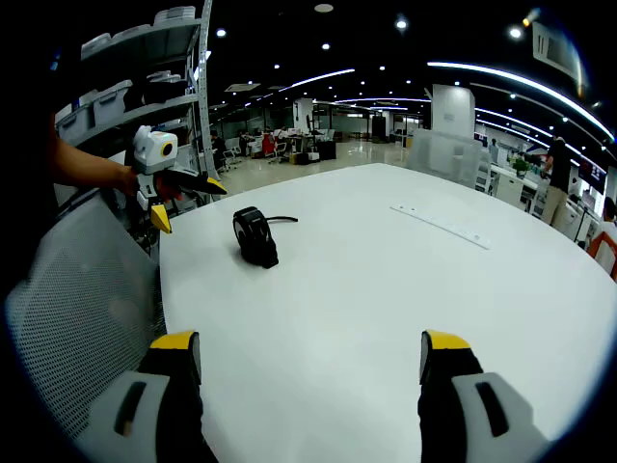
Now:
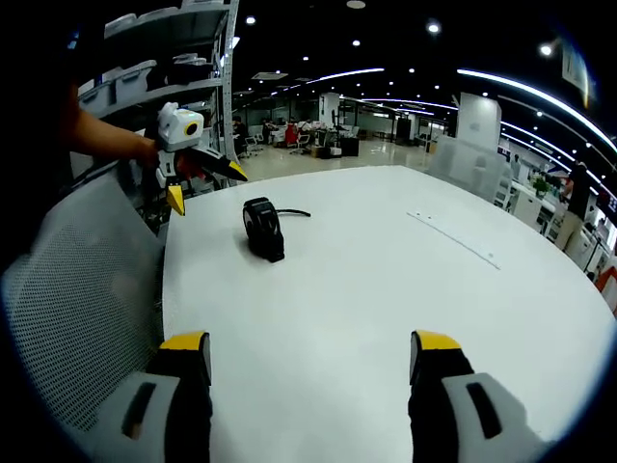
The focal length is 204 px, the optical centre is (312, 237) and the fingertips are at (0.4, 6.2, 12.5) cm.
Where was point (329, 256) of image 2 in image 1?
[320, 256]
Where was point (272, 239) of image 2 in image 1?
[264, 246]
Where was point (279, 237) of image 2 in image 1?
[271, 244]
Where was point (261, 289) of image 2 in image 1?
[256, 296]
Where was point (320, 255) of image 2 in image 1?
[312, 256]
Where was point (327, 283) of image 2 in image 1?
[322, 282]
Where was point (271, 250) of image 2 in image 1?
[264, 256]
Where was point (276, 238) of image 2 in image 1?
[268, 245]
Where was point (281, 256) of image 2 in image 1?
[275, 261]
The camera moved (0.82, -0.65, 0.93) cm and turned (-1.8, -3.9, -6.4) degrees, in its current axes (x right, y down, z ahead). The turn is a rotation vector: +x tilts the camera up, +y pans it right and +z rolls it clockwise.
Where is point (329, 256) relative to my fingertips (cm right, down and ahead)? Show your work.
Same point in image 1: (320, 256)
Lens distortion: small
Without the rotation = (320, 256) rotated by (1.8, 3.9, 6.4) degrees = (332, 251)
Parallax in y = 251 - 256 = -5 px, too small to triangulate
Depth by eye: about 34.7 cm
Right of the camera = (x - centre x) * depth / focal length = (329 - 312) * 34.7 / 204 = 2.9 cm
Down from the camera = (y - centre y) * depth / focal length = (256 - 237) * 34.7 / 204 = 3.2 cm
From the fingertips = (right, down, depth) - fingertips = (2.9, 3.2, 34.7) - (0.4, 6.2, 12.5) = (2.5, -3.0, 22.2) cm
Between the fingers? no
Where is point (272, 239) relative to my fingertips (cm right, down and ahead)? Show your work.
Same point in image 1: (264, 246)
Lens distortion: small
Without the rotation = (264, 246) rotated by (1.8, 3.9, 6.4) degrees = (278, 235)
Parallax in x = 278 - 272 = 6 px, too small to triangulate
Depth by eye: about 32.4 cm
Right of the camera = (x - centre x) * depth / focal length = (272 - 312) * 32.4 / 204 = -6.4 cm
Down from the camera = (y - centre y) * depth / focal length = (239 - 237) * 32.4 / 204 = 0.3 cm
From the fingertips = (right, down, depth) - fingertips = (-6.4, 0.3, 32.4) - (0.4, 6.2, 12.5) = (-6.8, -5.9, 19.9) cm
Between the fingers? no
